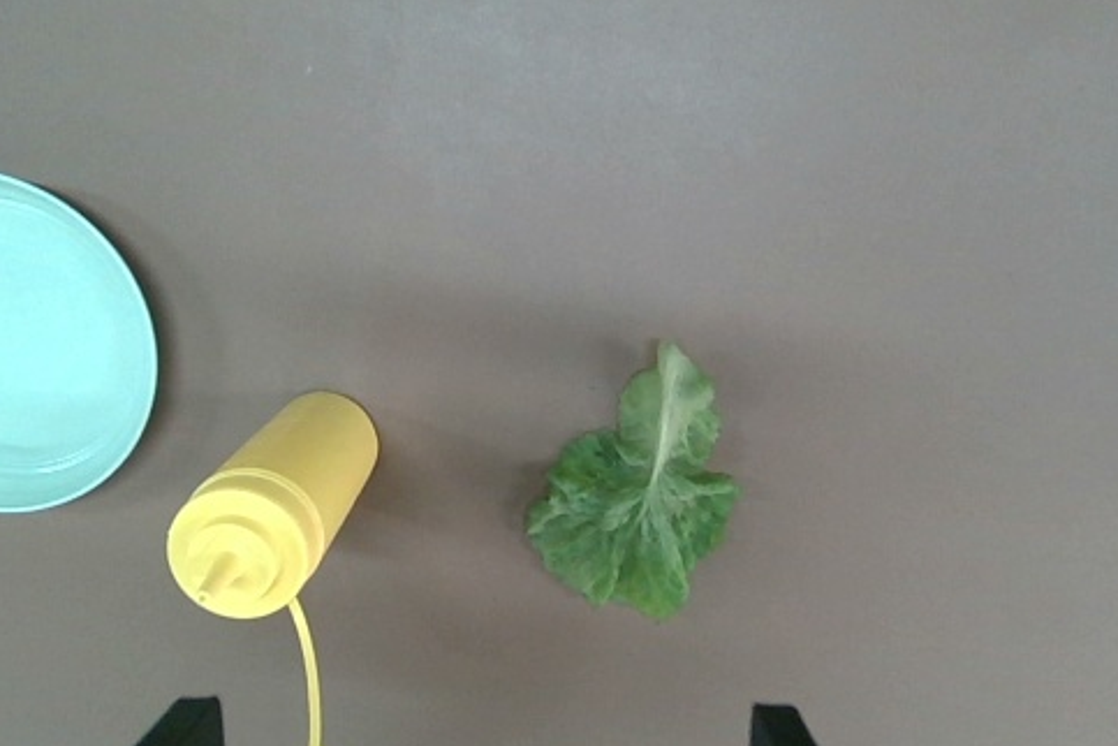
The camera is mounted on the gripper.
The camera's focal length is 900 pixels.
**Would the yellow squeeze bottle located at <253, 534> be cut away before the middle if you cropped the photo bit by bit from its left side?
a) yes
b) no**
a)

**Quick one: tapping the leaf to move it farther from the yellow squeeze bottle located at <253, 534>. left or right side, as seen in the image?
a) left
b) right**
a)

